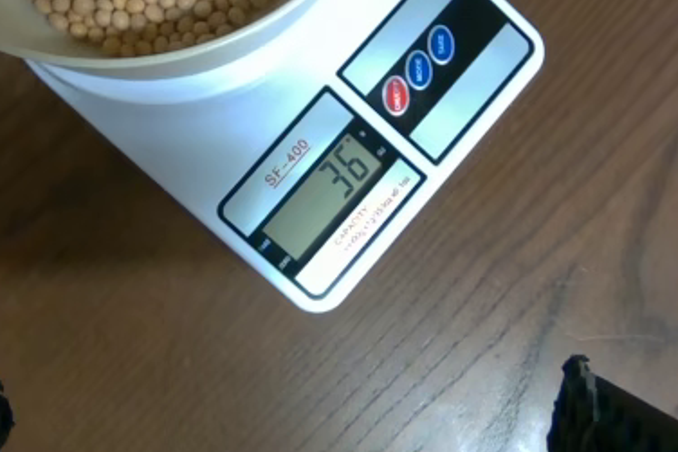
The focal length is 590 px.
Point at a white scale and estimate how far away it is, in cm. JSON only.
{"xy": [305, 161], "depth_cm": 23.7}
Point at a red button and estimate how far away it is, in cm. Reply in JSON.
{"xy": [397, 98], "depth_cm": 24.2}
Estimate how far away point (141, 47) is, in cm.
21.2
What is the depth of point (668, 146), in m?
0.258
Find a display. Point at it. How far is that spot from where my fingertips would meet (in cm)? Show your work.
Where the fingertips would meet: pixel (280, 405), depth ≈ 9.5 cm
Display: pixel (345, 171), depth ≈ 23.8 cm
Forward = object depth − fingertip depth = 23.8 − 9.5 = 14.3 cm
Right of the fingertips ≈ 2.5 cm
Down from the fingertips ≈ -4.5 cm
Straight-line distance = √(forward² + right² + down²) = √(14.3² + 2.5² + (-4.5)²) = 15.2 cm
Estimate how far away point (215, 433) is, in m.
0.244
